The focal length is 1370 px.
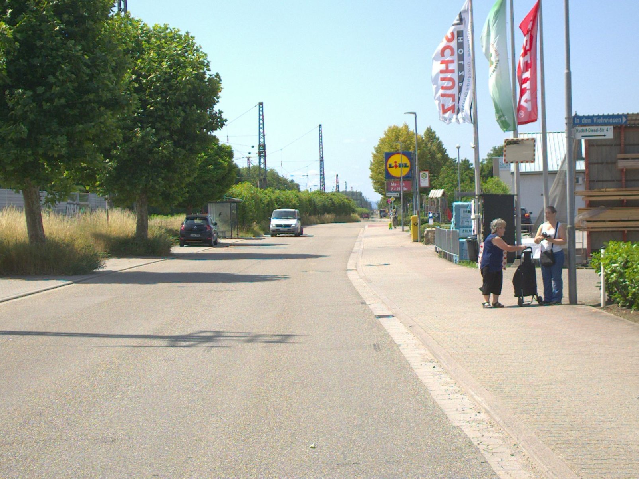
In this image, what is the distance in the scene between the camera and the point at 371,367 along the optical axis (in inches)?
558

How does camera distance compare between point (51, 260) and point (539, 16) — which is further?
point (539, 16)

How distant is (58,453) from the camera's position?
902 cm

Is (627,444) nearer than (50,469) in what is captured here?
No

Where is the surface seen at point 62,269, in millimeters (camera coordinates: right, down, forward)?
(-6929, 801, 36758)

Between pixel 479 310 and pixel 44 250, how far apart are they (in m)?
18.2

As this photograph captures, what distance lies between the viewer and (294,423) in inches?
402

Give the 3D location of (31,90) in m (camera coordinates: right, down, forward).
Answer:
(-7.25, -3.73, 34.28)

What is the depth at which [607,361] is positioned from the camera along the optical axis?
14.1 meters

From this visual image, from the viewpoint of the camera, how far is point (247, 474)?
26.8 feet

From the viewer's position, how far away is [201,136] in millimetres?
54101

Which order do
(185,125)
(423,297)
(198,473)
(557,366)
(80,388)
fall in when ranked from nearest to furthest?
1. (198,473)
2. (80,388)
3. (557,366)
4. (423,297)
5. (185,125)

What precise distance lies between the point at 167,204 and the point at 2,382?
44189mm

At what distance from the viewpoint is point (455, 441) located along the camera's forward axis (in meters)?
9.41

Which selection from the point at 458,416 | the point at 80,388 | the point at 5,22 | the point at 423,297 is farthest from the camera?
the point at 5,22

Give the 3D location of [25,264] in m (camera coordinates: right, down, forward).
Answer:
(-7.91, 0.67, 36.74)

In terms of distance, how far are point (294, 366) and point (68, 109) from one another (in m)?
22.5

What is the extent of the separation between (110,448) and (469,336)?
8787 millimetres

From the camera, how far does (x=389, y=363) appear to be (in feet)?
47.9

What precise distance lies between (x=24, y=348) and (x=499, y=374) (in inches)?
242

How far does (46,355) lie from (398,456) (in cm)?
746

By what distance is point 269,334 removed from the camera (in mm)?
18303
